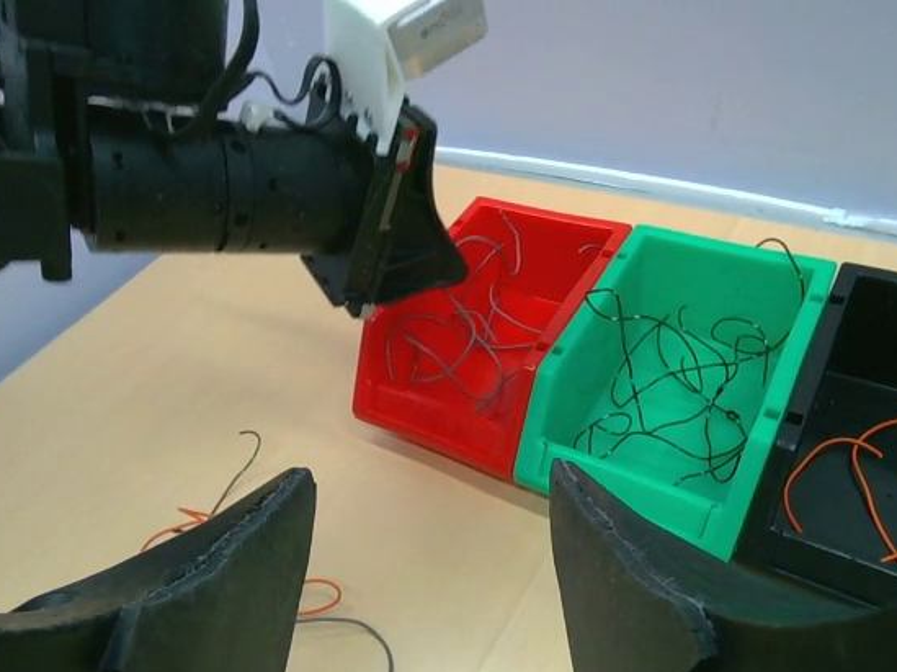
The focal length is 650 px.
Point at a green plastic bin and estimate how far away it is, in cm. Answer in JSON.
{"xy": [690, 293], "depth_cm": 42.2}
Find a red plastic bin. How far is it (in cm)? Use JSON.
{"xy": [451, 358], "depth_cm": 47.4}
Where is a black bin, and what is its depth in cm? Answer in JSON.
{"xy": [891, 350], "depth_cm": 37.3}
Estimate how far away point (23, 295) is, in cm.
60.4
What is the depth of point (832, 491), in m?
0.35
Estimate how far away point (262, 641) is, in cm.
10.9
